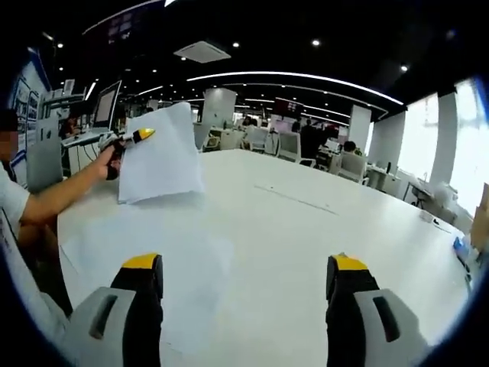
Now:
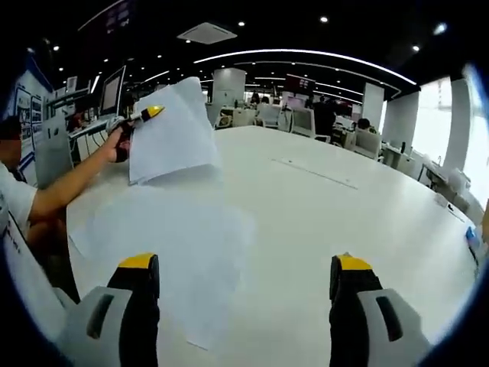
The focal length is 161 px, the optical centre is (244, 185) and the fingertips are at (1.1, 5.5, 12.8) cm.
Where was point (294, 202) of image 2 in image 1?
[273, 229]
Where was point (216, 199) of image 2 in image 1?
[199, 225]
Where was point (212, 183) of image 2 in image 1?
[197, 208]
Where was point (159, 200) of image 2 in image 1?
[145, 222]
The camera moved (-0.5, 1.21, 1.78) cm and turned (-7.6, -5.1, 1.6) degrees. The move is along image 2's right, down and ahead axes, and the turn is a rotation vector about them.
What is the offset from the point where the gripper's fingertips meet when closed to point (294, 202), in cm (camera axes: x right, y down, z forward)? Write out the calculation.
In image 1: (273, 229)
Lens distortion: small
Without the rotation = (273, 229) rotated by (7.6, 5.1, -1.6) degrees = (288, 206)
Parallax in x = 288 − 294 = -6 px, too small to triangulate
Estimated depth ≈ 30.1 cm
Right of the camera ≈ 9.7 cm
Down from the camera ≈ 3.4 cm
From the fingertips = (right, down, depth) − fingertips = (9.7, 3.4, 30.1) − (1.1, 5.5, 12.8) = (8.6, -2.1, 17.3) cm
Between the fingers? no
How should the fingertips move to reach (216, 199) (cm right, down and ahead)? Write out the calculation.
In image 1: (199, 225)
Lens distortion: small
Without the rotation = (199, 225) rotated by (7.6, 5.1, -1.6) degrees = (216, 203)
Parallax in y = 203 − 199 = 4 px, too small to triangulate
Estimated depth ≈ 29.1 cm
Right of the camera = (x − centre x) × depth ÷ focal length = (216 − 244) × 29.1 ÷ 161 = -5.1 cm
Down from the camera = (y − centre y) × depth ÷ focal length = (199 − 185) × 29.1 ÷ 161 = 2.5 cm
From the fingertips = (right, down, depth) − fingertips = (-5.1, 2.5, 29.1) − (1.1, 5.5, 12.8) = (-6.2, -3.0, 16.3) cm
Between the fingers? no
